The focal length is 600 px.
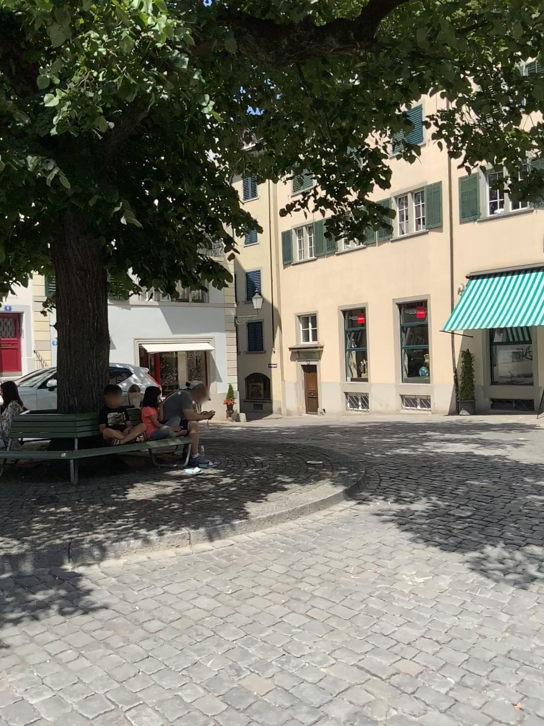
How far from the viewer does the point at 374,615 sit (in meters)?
3.25

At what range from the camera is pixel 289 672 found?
8.96 feet

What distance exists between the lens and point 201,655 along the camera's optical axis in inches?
114

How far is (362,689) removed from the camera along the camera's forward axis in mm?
2611

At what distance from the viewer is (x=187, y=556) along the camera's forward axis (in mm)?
4141

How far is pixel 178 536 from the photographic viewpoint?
4.54 meters

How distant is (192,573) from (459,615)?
5.34 feet

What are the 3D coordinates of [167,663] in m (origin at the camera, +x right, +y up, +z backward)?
(-0.49, -1.41, -2.82)

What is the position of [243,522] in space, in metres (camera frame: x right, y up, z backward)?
(-0.24, -1.30, -4.88)

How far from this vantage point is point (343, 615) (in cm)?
325

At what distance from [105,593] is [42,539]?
46.7 inches

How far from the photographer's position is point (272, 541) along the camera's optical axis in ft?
14.4

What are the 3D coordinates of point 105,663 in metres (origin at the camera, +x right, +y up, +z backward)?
(-0.79, -1.42, -2.83)

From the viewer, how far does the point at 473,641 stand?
299cm
